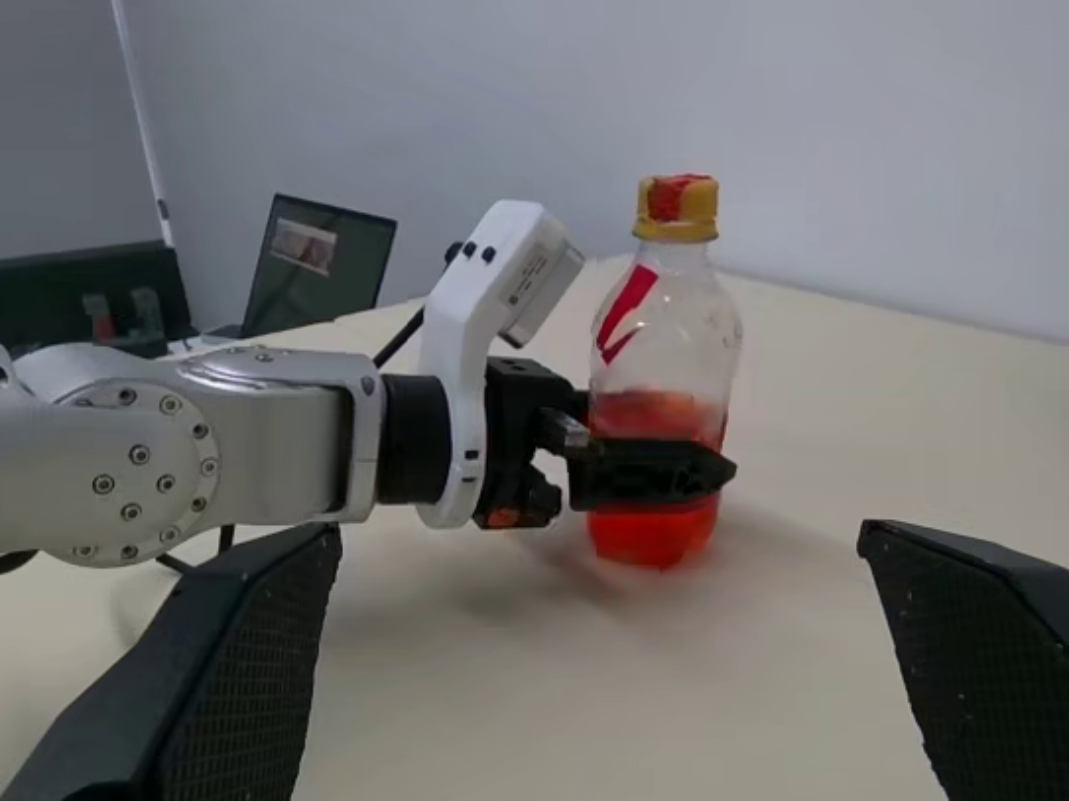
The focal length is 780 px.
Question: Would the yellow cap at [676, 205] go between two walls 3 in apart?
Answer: yes

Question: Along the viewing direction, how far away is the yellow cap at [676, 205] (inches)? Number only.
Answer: 11.0

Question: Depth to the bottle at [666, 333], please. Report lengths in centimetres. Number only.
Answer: 29.2

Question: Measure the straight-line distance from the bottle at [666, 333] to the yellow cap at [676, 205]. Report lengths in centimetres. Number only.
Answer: 4.6

